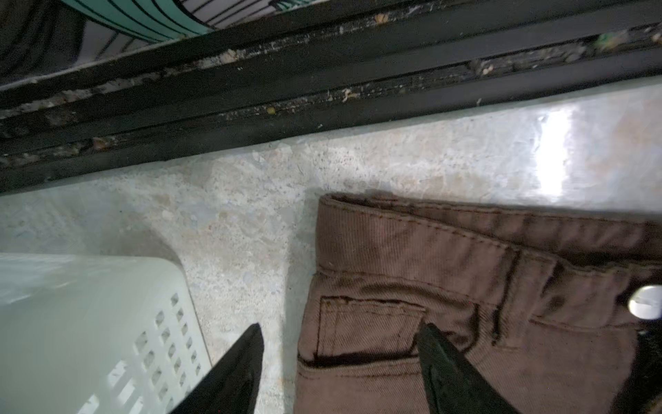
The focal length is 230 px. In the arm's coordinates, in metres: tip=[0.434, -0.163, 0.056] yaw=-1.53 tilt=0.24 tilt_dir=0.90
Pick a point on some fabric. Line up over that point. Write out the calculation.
Fabric: pixel (522, 282)
Spot straight below the gripper: (347, 285)
Offset right in the image: about 0.083 m
Offset up in the image: about 0.010 m
Image right, in the arm's axes = (cos(yaw), sin(yaw)) = (cos(-1.53), sin(-1.53)) = (0.041, -0.999)
Image up, in the arm's axes = (-sin(yaw), cos(yaw)) = (0.999, 0.041)
Move = offset right * image right + offset up * image up = 0.083 * (0.041, -0.999) + 0.010 * (0.999, 0.041) = (0.013, -0.083) m
Goal = tip + move = (0.434, -0.163) + (0.013, -0.083) = (0.447, -0.246) m
Distance to move = sqrt(0.013^2 + (-0.083)^2) = 0.084 m
Lined up to begin with (within 0.02 m)? 0.084 >= 0.02, so no
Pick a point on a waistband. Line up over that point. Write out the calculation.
Waistband: pixel (559, 269)
Spot straight below the gripper: (347, 285)
Offset right in the image: about 0.098 m
Offset up in the image: about 0.017 m
Image right, in the arm's axes = (cos(yaw), sin(yaw)) = (cos(-1.53), sin(-1.53)) = (0.041, -0.999)
Image up, in the arm's axes = (-sin(yaw), cos(yaw)) = (0.999, 0.041)
Move = offset right * image right + offset up * image up = 0.098 * (0.041, -0.999) + 0.017 * (0.999, 0.041) = (0.021, -0.097) m
Goal = tip + move = (0.434, -0.163) + (0.021, -0.097) = (0.455, -0.260) m
Distance to move = sqrt(0.021^2 + (-0.097)^2) = 0.099 m
Lined up to begin with (within 0.02 m)? 0.099 >= 0.02, so no
